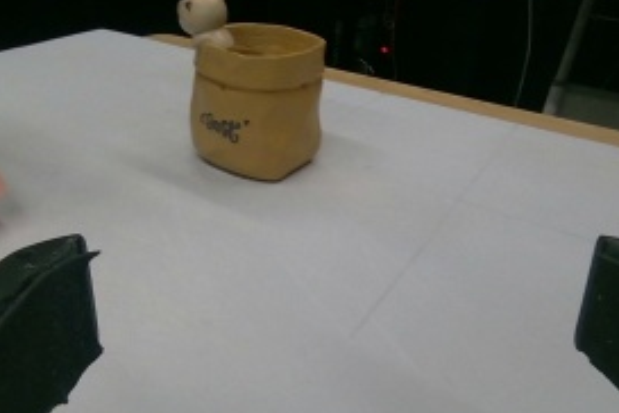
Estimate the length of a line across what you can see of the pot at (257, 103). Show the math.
Real span ≈ 7.5 cm
Edge pixels: (193, 81), (320, 81)
Apparent span = 320 − 193 = 127 px
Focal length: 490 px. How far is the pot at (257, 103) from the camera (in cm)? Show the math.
Distance = focal length × real span / apparent span = 490 × 7.5 / 127 = 28.9 cm
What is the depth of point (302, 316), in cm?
20.9
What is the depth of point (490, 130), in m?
0.383
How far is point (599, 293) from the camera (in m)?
0.084
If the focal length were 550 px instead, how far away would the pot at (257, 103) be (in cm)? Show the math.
Distance = focal length × real span / apparent span = 550 × 7.5 / 127 = 32.5 cm
